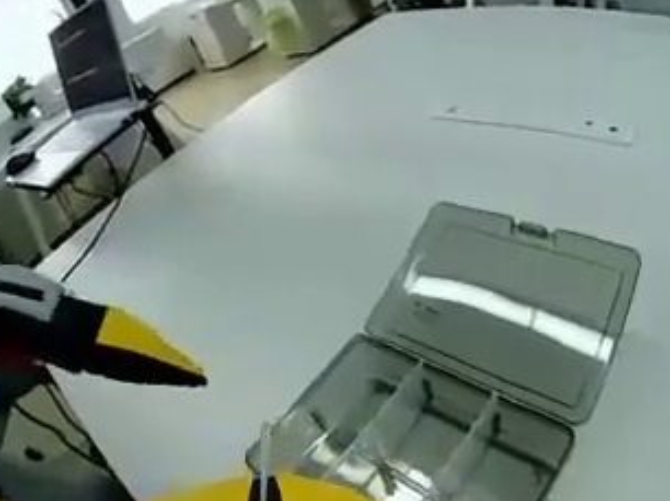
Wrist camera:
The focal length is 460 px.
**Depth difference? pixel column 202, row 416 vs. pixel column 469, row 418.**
0.073m

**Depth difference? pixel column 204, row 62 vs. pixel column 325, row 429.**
4.392m

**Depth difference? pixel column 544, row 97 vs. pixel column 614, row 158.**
0.146m

